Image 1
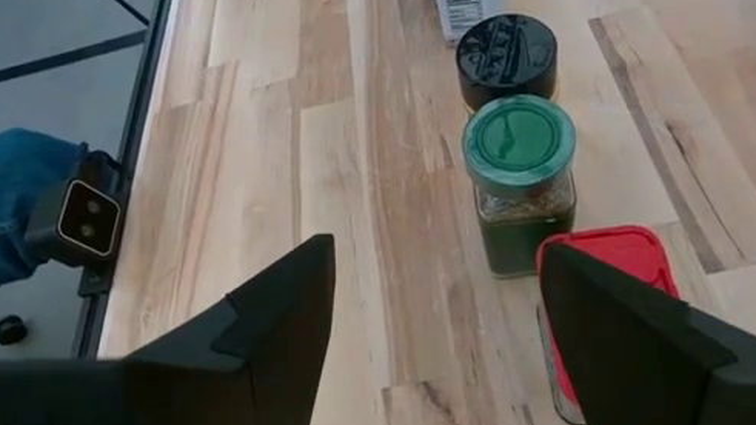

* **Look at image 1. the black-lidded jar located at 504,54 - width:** 4 centimeters.
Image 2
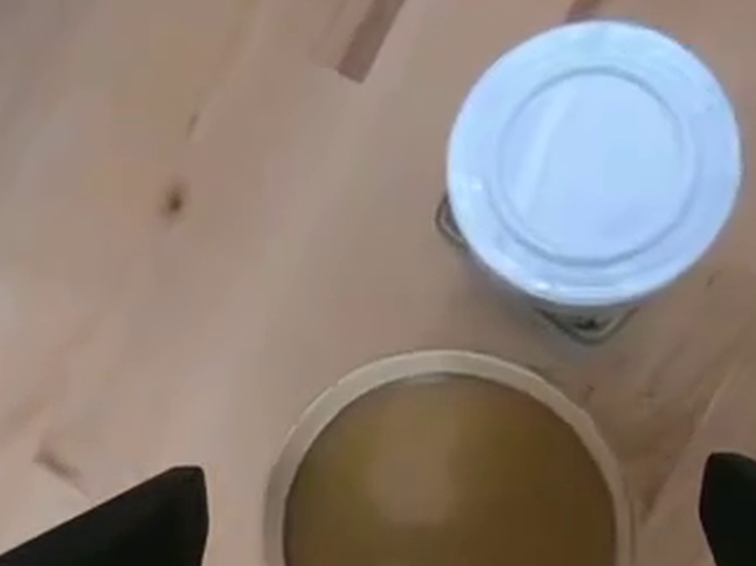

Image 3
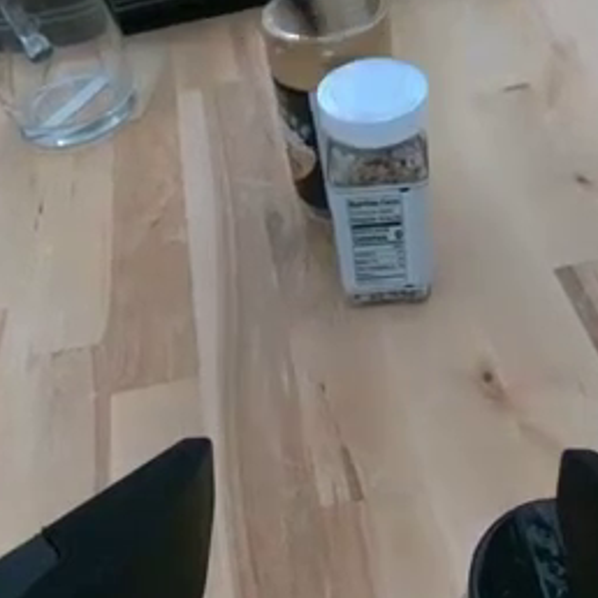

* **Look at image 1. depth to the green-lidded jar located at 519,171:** 19 centimeters.
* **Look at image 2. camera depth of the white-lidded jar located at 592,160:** 12 centimeters.
